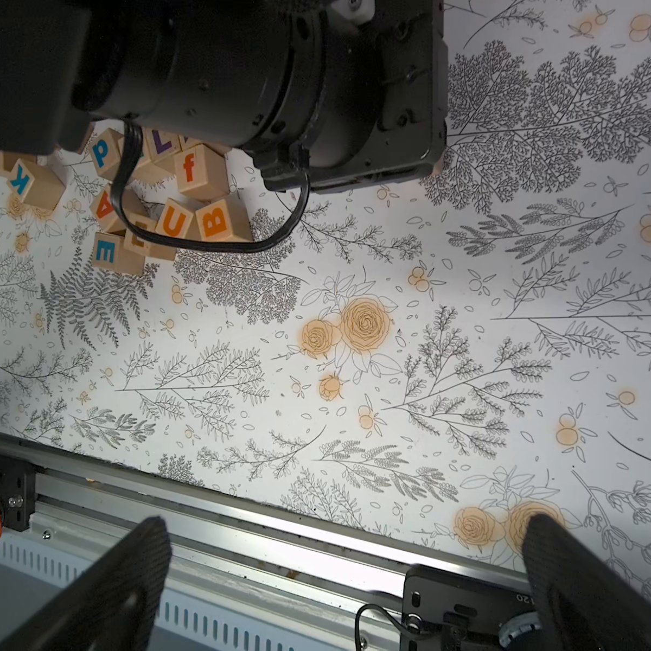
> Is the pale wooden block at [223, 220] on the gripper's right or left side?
left
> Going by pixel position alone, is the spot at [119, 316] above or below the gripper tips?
above
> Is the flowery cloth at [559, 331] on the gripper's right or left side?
right
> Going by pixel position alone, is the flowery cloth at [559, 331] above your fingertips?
yes
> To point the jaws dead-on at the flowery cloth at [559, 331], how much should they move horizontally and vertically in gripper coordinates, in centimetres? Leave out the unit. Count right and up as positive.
[14, -2]
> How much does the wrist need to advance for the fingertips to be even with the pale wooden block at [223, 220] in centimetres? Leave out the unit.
22
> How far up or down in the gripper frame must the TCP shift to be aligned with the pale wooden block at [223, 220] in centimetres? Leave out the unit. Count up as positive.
3
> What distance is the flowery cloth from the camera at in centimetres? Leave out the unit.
24
